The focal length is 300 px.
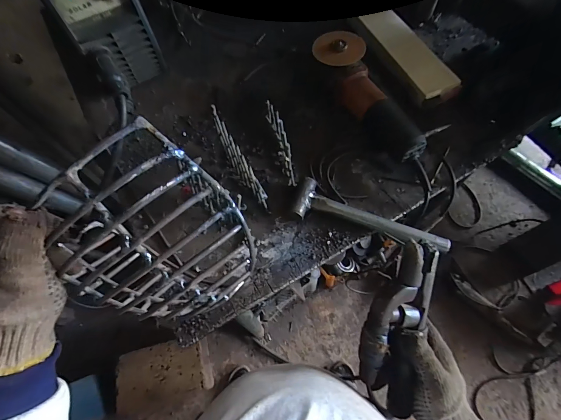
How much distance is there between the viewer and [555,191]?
135.7cm

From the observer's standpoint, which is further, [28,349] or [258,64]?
[258,64]

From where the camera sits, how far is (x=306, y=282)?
3.857 ft

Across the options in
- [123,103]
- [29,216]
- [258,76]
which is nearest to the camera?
[29,216]

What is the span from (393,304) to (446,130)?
0.36 meters

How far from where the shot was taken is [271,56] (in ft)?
2.15

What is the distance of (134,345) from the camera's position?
4.105 feet

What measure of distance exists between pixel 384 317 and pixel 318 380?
10.0 centimetres

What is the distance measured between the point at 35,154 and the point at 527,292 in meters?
1.93

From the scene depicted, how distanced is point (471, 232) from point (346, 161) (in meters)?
1.14

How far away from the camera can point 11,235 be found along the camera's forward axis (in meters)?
0.19

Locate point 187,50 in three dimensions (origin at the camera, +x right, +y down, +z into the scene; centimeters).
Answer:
(-21.1, -36.5, 68.0)

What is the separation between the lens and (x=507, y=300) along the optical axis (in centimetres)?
124.5

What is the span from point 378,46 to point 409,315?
1.721ft

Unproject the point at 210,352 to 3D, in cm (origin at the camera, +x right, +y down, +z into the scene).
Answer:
(-28.0, 56.8, 119.2)

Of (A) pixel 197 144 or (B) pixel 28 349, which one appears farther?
(A) pixel 197 144

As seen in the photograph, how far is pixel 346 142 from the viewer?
21.12 inches

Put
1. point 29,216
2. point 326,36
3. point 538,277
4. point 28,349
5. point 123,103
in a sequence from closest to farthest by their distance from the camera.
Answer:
point 29,216 < point 28,349 < point 123,103 < point 326,36 < point 538,277

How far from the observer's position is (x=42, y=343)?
0.24m

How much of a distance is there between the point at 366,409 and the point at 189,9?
743 millimetres

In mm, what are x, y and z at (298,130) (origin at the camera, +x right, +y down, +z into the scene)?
(35, -153, 574)

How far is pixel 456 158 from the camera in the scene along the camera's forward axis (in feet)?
1.73

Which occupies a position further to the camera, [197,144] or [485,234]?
[485,234]
